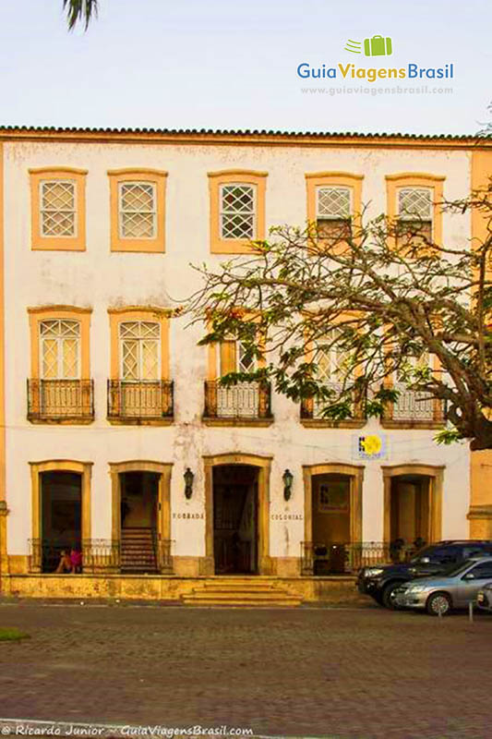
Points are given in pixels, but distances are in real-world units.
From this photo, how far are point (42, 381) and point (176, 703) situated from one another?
801 inches

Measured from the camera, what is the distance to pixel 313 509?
34.8 meters

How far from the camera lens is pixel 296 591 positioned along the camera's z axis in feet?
107

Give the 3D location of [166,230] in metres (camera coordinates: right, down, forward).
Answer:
(-1.98, -3.47, 33.47)

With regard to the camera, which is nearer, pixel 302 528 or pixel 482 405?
pixel 482 405

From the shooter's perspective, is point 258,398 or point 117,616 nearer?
point 117,616

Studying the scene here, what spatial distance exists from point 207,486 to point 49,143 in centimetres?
937

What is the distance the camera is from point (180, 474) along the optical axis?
33.3 metres

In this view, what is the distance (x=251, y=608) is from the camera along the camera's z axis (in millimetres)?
31031

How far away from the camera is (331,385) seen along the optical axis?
3275 cm

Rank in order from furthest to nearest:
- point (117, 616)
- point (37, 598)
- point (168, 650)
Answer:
1. point (37, 598)
2. point (117, 616)
3. point (168, 650)

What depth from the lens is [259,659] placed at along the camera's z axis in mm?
18000

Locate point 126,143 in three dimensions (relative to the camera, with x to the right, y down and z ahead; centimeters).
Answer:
(-297, -563, 3341)

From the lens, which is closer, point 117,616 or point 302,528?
point 117,616

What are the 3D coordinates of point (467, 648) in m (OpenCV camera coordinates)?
(3.34, 4.21, 20.22)

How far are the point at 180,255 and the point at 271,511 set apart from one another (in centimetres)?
678

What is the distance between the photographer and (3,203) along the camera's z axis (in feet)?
109

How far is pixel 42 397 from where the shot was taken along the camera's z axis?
3300 cm

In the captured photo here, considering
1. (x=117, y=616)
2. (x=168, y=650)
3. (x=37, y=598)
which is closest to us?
(x=168, y=650)

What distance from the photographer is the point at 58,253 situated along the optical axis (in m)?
33.2

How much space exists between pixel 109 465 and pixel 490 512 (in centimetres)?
959

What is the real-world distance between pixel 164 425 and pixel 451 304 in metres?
14.9

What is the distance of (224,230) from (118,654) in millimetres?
17073
